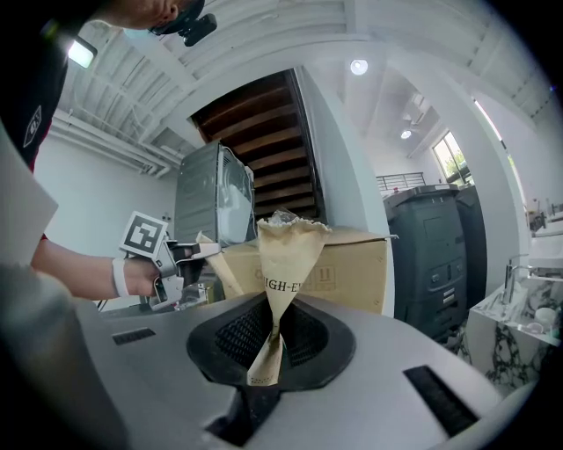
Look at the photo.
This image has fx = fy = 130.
quick q: the point at <274, 200> under 100 cm from the cam? Answer yes or no. -> no
Depth to the point at <250, 213>, please. A rough figure will do. -> approx. 111 cm
What's the depth of the point at <303, 228> in this frame? A rough figure will do. -> approx. 8 cm
depth from camera for the point at <234, 159>
A rough figure will do. -> approx. 103 cm
